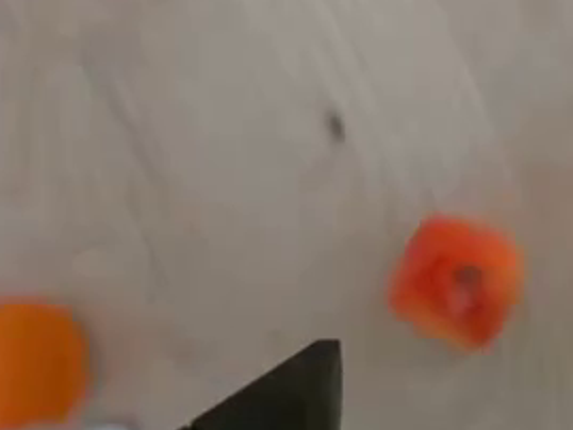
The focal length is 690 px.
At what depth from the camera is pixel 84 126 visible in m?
0.179

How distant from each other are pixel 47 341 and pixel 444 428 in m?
0.091

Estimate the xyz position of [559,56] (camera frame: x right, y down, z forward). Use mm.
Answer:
(64, -38, 154)

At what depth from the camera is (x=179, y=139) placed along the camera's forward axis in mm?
173

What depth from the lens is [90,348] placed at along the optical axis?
6.89 inches

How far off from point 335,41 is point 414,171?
3.6cm

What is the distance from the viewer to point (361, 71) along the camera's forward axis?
0.164 m

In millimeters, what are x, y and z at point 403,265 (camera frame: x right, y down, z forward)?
(26, 11, 147)

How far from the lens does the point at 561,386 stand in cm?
15.1

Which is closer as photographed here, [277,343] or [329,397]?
[329,397]

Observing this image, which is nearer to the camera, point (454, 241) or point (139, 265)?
point (454, 241)

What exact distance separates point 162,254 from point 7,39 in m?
0.065

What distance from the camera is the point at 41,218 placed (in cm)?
18.0

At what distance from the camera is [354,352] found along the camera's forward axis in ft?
0.532

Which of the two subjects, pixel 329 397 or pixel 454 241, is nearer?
pixel 329 397

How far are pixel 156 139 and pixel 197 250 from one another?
1.12 inches

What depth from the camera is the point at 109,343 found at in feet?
0.574

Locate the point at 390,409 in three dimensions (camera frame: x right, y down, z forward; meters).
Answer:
(0.025, 0.046, 0.160)

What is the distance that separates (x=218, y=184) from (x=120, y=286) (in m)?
0.034

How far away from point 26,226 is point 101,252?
0.020 meters

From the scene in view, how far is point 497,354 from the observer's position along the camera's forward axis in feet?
0.508

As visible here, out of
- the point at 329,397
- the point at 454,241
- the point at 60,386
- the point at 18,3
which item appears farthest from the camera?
the point at 18,3

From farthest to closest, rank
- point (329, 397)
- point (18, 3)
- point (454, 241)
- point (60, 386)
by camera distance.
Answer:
point (18, 3)
point (60, 386)
point (454, 241)
point (329, 397)
